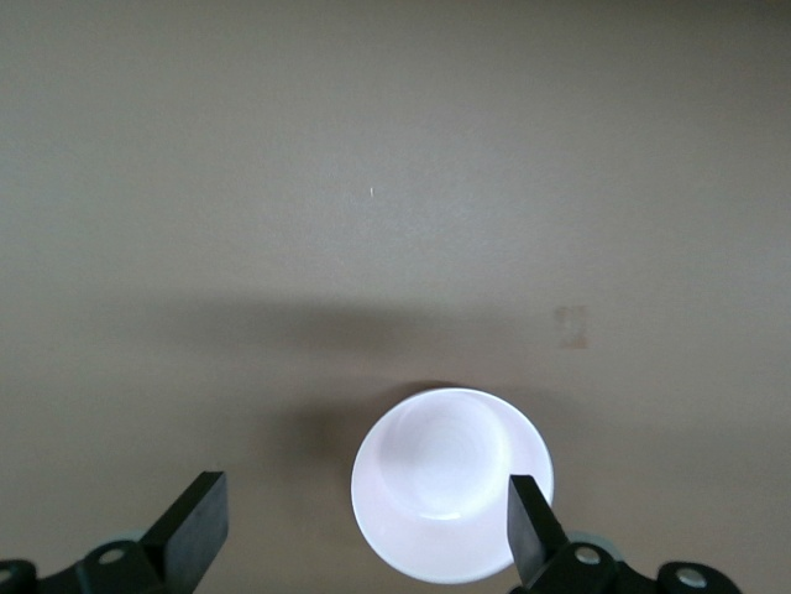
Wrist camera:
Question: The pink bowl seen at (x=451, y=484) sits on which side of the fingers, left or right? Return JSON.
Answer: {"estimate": "right"}

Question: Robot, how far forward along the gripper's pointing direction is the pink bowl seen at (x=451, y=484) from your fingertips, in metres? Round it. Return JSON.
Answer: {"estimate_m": 0.15}

